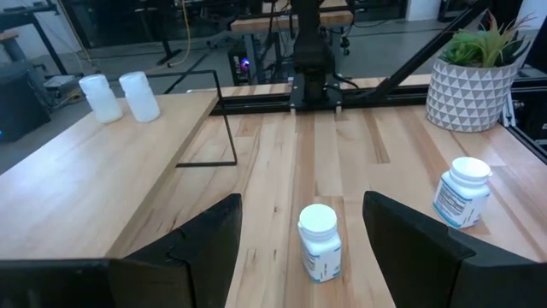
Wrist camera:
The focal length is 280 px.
**Question:** If the small white-capped medicine bottle @ (101, 99) and the white bottle @ (321, 244) swapped places, on which side of the white bottle @ (321, 244) would the small white-capped medicine bottle @ (101, 99) then be in the image, right or left?
**Answer:** Right.

**Question:** If the gripper sweeps from the far right of the camera view to the far left, does it pass the small white-capped medicine bottle @ (101, 99) before or after passing its current position?
**Answer:** After.

**Question:** With pixel rows counted downward from the top edge, which has the larger row number, the small white-capped medicine bottle @ (101, 99) or the white bottle @ (321, 244)?
**Answer:** The white bottle.

